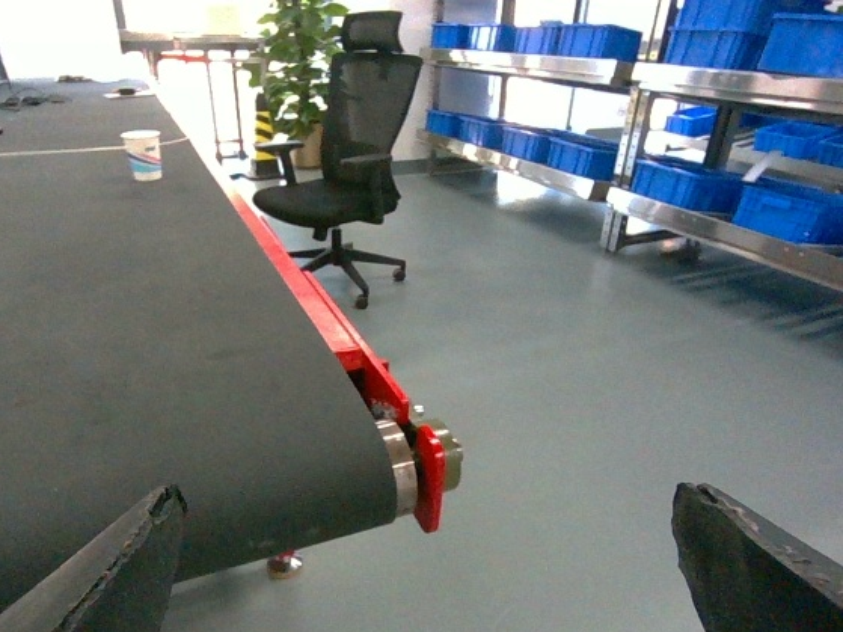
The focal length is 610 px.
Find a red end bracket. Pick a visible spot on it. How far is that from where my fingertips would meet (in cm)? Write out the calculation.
Where the fingertips would meet: pixel (422, 511), depth ≈ 10.1 cm
Red end bracket: pixel (432, 475), depth ≈ 49.5 cm
Forward = object depth - fingertip depth = 49.5 - 10.1 = 39.4 cm
Right of the fingertips ≈ 4.3 cm
Down from the fingertips ≈ 6.0 cm
Distance = √(forward² + right² + down²) = √(39.4² + 4.3² + 6.0²) = 40.1 cm
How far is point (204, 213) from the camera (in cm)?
102.3
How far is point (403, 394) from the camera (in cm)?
54.6
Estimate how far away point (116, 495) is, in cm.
43.2
